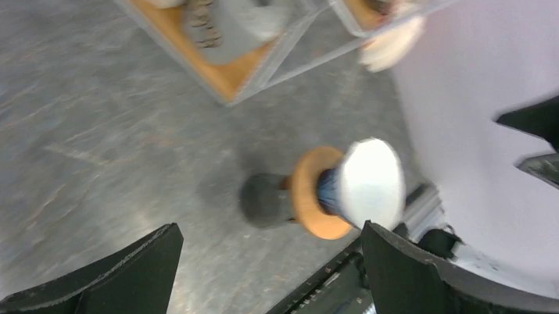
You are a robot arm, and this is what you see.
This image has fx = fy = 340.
The gripper must shift which way to line up with the filter near (371, 183), left or right?
A: right
B: left
Answer: A
Measured only along the gripper's pointing direction, how far away from the fingertips is the filter near (371, 183)?
A: 0.579 m
B: 1.098 m
C: 0.306 m
D: 0.161 m
Answer: D
